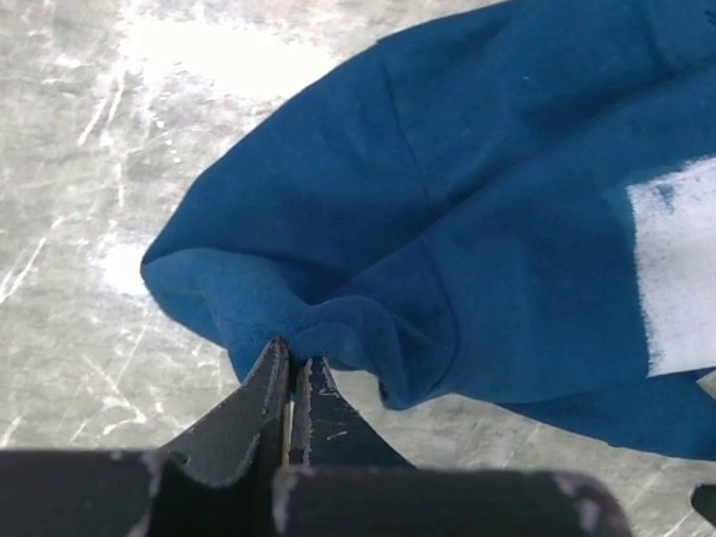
Pick the farther one: point x=250, y=462 or point x=366, y=183.
=> point x=366, y=183
What is the distance between point x=366, y=183 and point x=250, y=462, measured point to point, in millimetres?
=> about 197 mm
So how far is point x=86, y=32 from point x=253, y=100, in millimetres?
=> about 80 mm
Give the depth of point x=696, y=125 relative to the camera. Use millimetres.
=> about 243 mm
